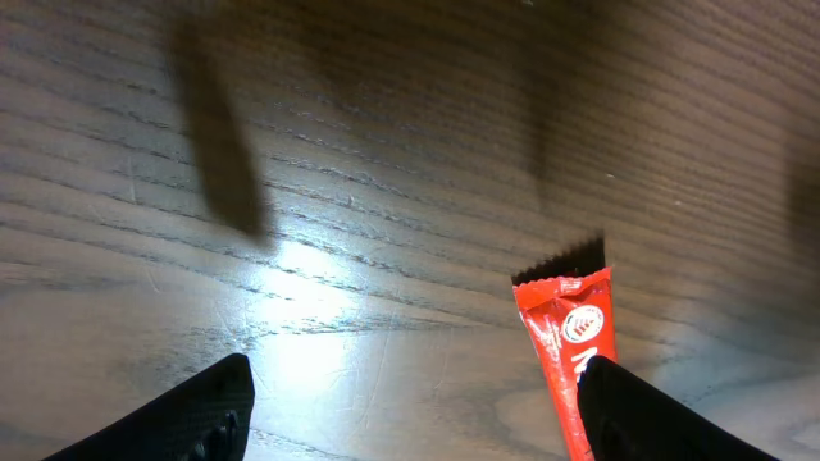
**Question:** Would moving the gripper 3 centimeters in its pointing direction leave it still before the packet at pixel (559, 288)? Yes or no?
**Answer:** Yes.

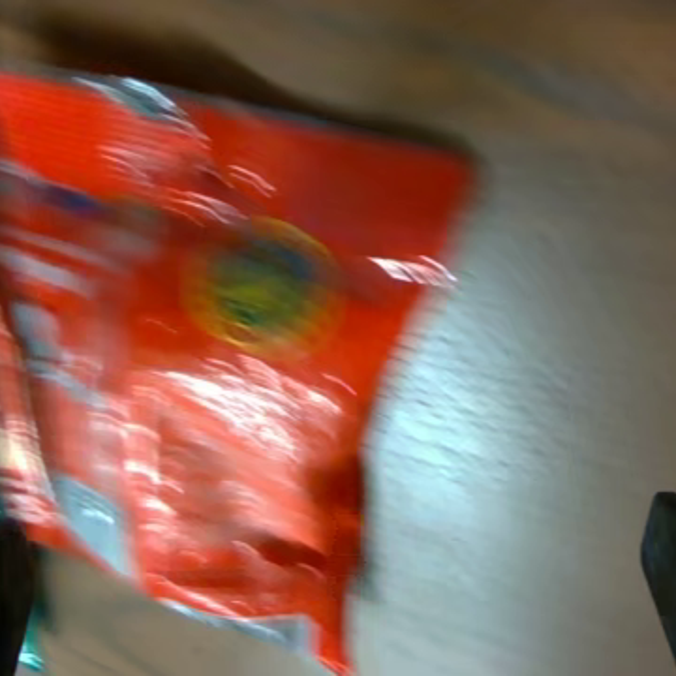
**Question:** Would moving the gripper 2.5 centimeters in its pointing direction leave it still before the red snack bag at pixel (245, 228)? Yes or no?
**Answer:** Yes.

